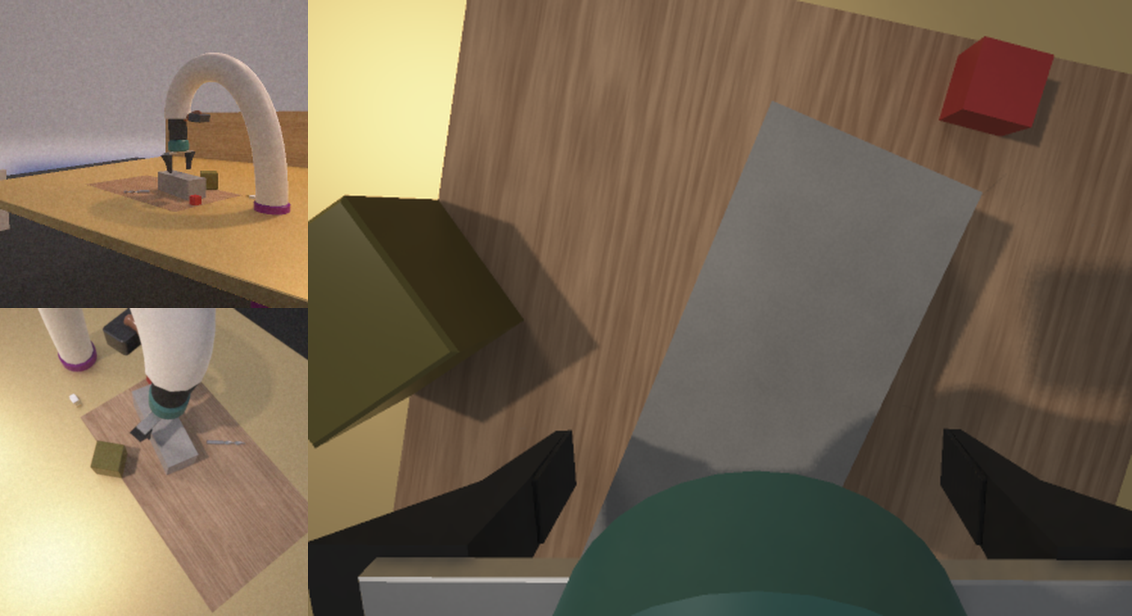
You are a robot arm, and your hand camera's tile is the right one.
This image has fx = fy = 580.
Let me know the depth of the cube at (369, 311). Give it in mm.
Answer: 171 mm.
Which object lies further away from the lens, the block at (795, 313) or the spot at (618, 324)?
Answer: My answer is the spot at (618, 324).
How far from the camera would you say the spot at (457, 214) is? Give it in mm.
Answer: I'd estimate 221 mm.
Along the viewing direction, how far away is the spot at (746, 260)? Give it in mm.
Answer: The depth is 161 mm.
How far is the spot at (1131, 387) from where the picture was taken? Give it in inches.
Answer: It's about 8.7 in away.
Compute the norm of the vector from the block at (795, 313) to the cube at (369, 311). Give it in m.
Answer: Roughly 0.123 m in a straight line.
